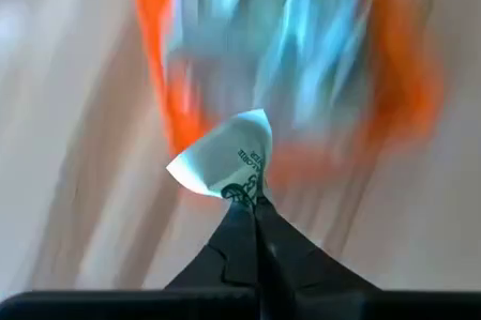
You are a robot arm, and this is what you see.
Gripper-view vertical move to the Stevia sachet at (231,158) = up
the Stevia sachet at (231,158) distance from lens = 11.4 centimeters
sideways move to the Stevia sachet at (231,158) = left by 0.7 centimeters
